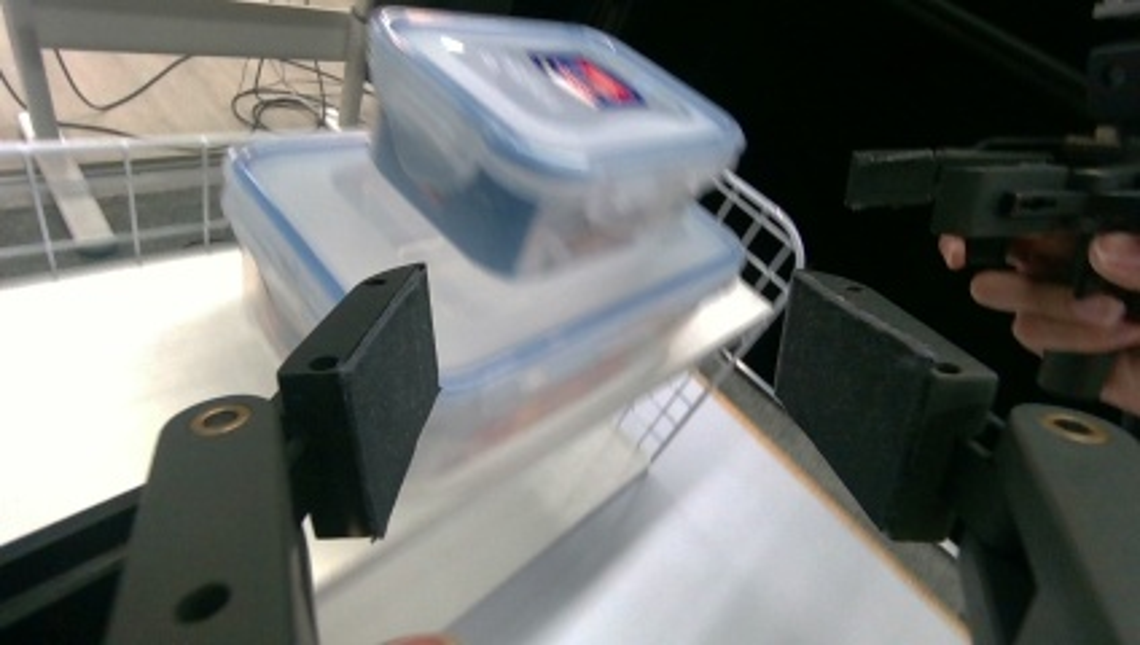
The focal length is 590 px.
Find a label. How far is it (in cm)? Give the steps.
Location: (587, 81)
Edge pixels: (534, 54), (637, 106)
Size in the image = sqrt((637 - 534)^2 + (106 - 54)^2) = 115 px
Actual size ≈ 4.1 cm
Distance = focal length * actual size / size in the image = 590 * 4.1 / 115 = 21.0 cm
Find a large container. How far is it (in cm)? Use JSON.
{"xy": [547, 141], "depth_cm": 15.9}
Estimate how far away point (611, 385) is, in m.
0.272
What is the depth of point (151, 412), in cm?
19.2
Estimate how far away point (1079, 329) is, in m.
0.272
